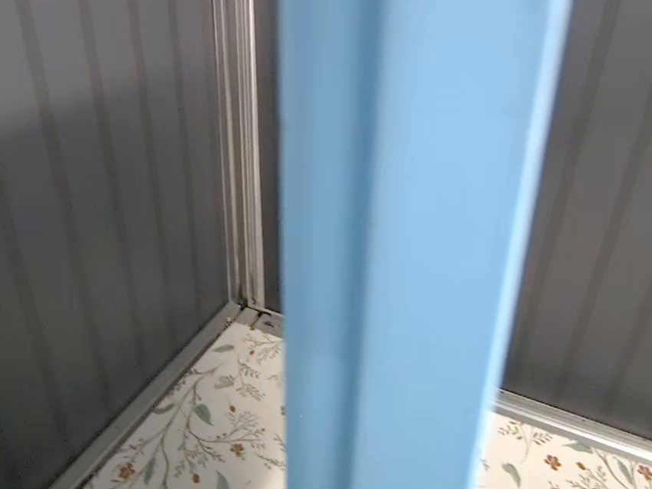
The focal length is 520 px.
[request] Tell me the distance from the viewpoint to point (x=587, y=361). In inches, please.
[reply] About 24.5 inches.
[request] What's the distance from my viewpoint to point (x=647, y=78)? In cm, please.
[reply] About 46.7 centimeters.
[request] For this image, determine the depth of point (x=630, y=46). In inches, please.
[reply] About 18.2 inches.
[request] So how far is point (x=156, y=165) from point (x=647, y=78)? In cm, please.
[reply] About 49.8 centimeters.
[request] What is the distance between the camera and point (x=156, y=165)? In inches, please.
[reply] About 22.5 inches.
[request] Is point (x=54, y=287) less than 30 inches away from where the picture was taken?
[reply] Yes.
